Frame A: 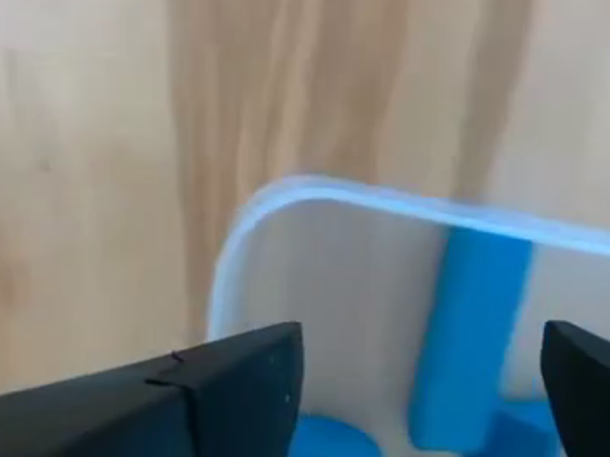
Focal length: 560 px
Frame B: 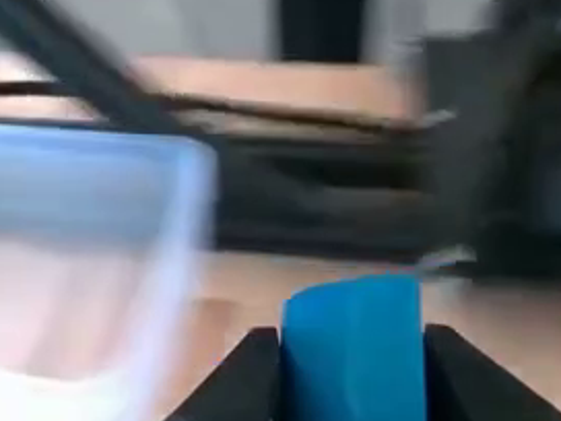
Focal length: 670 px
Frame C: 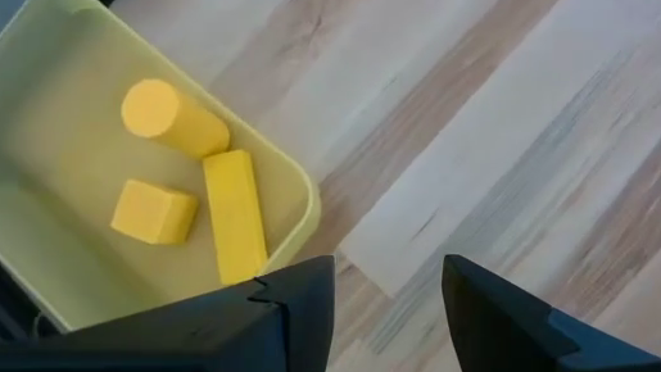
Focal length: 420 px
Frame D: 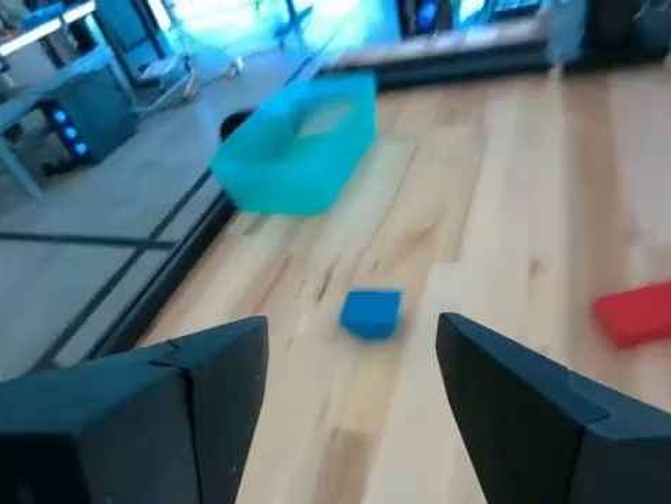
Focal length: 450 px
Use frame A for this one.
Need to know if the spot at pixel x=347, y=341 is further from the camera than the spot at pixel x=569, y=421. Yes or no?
yes
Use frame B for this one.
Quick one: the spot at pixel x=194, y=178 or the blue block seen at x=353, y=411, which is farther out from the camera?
spot at pixel x=194, y=178
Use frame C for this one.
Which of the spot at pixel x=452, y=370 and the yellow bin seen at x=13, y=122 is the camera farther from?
yellow bin seen at x=13, y=122
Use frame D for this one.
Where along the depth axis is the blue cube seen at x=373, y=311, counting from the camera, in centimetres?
31.2
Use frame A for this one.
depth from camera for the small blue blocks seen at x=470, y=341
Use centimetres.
18.0
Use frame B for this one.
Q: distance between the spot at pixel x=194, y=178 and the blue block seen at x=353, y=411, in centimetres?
19.8
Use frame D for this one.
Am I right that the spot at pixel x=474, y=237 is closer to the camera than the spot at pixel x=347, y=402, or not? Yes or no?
no
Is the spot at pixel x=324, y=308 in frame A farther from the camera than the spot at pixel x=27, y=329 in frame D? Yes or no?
no
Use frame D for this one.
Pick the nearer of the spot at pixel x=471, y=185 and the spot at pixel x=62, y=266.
spot at pixel x=471, y=185
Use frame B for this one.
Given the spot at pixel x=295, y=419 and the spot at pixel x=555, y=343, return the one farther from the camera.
spot at pixel x=555, y=343
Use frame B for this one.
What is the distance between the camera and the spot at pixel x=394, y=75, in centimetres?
41.8
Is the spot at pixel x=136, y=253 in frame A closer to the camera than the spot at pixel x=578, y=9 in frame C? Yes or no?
yes
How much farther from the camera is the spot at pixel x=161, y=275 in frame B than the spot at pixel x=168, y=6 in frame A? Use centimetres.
9.4
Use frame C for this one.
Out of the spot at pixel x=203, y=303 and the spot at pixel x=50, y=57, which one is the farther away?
spot at pixel x=50, y=57
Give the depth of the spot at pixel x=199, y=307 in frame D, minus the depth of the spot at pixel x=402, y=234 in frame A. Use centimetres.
21.6
